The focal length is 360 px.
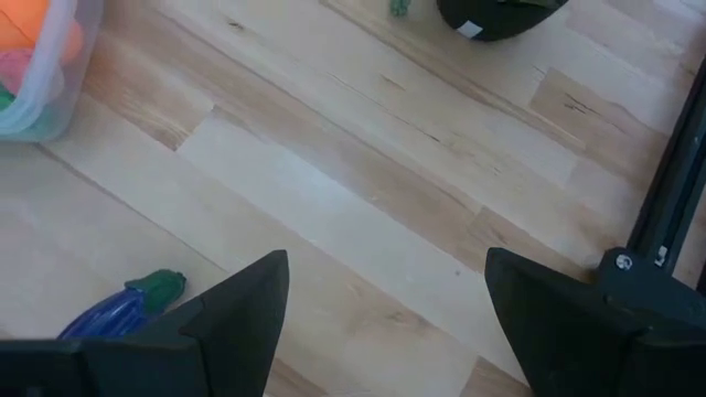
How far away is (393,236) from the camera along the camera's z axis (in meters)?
0.238

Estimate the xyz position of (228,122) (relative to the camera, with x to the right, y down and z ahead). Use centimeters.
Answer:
(-8.6, -5.4, 24.6)

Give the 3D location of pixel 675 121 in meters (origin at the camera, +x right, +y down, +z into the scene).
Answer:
(0.256, -0.063, 0.282)

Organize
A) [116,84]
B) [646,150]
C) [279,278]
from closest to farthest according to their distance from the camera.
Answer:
1. [279,278]
2. [116,84]
3. [646,150]

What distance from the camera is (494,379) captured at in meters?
0.222

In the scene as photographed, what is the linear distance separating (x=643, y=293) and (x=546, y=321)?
0.638ft

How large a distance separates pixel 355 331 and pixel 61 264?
18.3 cm

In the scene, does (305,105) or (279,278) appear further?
(305,105)

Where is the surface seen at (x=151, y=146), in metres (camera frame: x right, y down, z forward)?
(-0.135, -0.037, 0.237)

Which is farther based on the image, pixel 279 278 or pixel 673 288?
pixel 673 288

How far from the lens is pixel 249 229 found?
0.755ft

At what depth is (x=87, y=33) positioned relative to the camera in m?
0.229

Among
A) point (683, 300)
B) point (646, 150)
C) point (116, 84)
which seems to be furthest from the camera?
point (646, 150)

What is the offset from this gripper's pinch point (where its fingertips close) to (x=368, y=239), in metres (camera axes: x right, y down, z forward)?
(-0.001, 0.007, 0.127)

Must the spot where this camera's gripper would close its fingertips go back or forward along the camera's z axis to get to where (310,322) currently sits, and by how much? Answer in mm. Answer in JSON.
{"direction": "forward", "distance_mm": 111}

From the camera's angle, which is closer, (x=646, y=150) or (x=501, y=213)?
(x=501, y=213)

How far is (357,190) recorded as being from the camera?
243 millimetres

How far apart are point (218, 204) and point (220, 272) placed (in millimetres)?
44

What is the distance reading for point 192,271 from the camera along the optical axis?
0.723 feet

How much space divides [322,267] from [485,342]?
11.4 cm

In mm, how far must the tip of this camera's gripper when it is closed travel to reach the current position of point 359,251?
125

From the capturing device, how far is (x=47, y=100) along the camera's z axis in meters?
0.195

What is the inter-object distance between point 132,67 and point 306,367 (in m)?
0.234

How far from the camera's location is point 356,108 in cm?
25.8

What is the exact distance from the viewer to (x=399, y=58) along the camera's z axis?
0.892ft

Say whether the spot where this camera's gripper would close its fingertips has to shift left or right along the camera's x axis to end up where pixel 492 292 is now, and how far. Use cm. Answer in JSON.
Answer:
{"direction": "right", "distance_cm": 2.9}

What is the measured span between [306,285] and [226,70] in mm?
162
